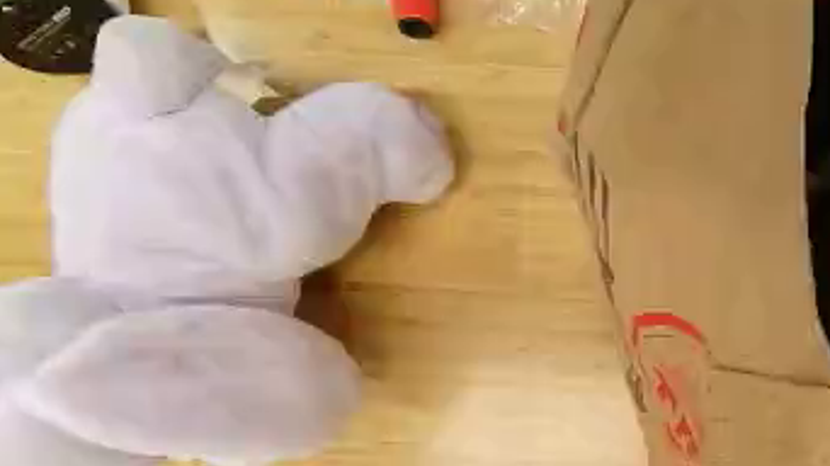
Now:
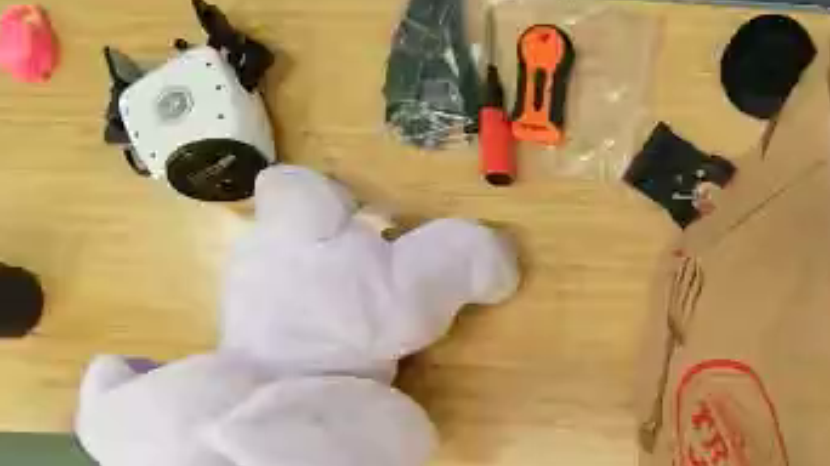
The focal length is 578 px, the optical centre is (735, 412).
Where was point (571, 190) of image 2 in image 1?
[516, 44]
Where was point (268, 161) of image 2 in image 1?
[117, 14]
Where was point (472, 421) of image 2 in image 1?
[412, 357]
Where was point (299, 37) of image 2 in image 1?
out of view
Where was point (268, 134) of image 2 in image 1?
out of view
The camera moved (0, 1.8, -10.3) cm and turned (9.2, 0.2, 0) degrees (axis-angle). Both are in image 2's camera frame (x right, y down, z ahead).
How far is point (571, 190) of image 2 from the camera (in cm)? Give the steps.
Match in image 1: (516, 44)
Lens distortion: small
Corrected for the turn = (516, 44) rotated by (-9.2, -0.2, 0) degrees = (532, 163)
Disparity in x = 532 - 571 = -39 px
Pixels from centre = 532 - 735 = -203 px
Depth = (focal length * move right - pixels from centre * move ahead) / disparity = (578 * 0 - (-203) * (-10.3)) / (-39) = (0 - 2090.9) / (-39) = -2090.9 / (-39) = 53.6 cm
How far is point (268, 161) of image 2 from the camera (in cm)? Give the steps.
Match in image 1: (117, 14)
Lens distortion: too large to triangulate
Depth by eye ≈ 50.2 cm
